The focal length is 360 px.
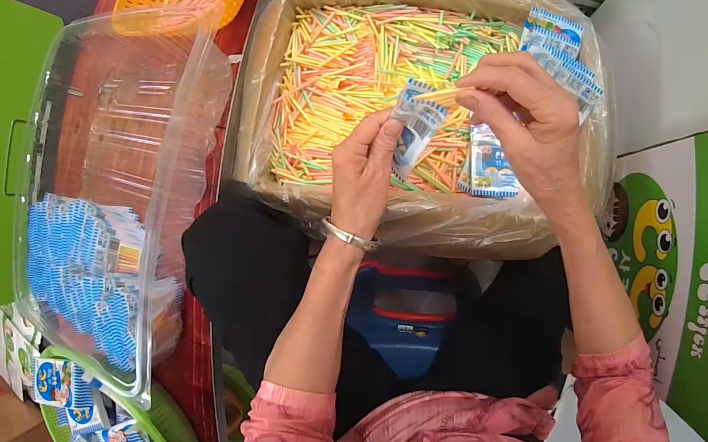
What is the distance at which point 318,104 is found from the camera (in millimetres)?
449

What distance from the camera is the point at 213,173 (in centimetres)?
42.9

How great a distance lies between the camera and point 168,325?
402mm

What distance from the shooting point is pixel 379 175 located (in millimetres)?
319

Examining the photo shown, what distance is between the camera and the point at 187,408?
18.08 inches

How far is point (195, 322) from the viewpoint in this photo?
447mm

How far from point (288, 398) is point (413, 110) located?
0.954ft

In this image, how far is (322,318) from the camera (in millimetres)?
327

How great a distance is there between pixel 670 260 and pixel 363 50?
457 mm

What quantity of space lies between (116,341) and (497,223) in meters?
0.47

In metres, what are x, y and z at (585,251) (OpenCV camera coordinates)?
(0.193, 0.024, 0.251)

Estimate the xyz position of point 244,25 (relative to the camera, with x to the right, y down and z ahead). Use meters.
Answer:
(-0.150, -0.259, 0.406)

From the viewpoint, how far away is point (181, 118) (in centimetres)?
30.2

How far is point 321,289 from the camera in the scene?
12.76 inches

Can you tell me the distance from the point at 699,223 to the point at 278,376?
456 millimetres

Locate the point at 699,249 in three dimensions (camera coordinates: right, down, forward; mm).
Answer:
(339, 23, 225)

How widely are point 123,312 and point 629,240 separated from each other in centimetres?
64.9

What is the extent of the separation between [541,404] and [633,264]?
23.0 centimetres
